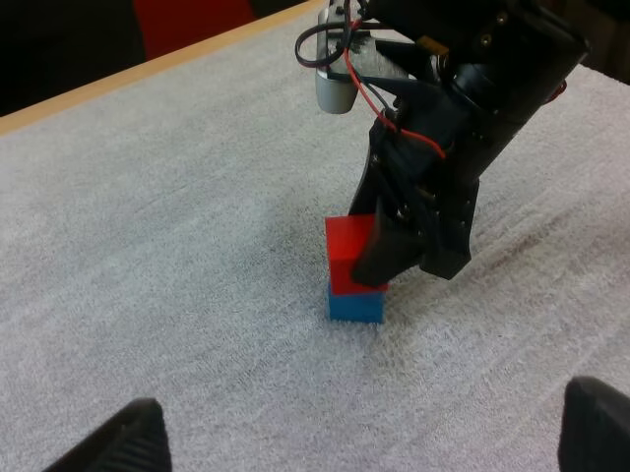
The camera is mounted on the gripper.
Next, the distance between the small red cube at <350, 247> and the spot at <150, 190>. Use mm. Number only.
229
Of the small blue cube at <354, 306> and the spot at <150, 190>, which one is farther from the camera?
spot at <150, 190>
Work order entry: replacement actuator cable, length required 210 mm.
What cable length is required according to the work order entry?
The required cable length is 210 mm.
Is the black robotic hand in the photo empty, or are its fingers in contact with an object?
The fingers of the black robotic hand are in contact with a red block.
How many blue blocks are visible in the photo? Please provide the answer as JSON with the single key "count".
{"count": 1}
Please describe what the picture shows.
The picture shows a black robotic hand with its fingers at a red block positioned on top of a blue block on a light grey textured surface.
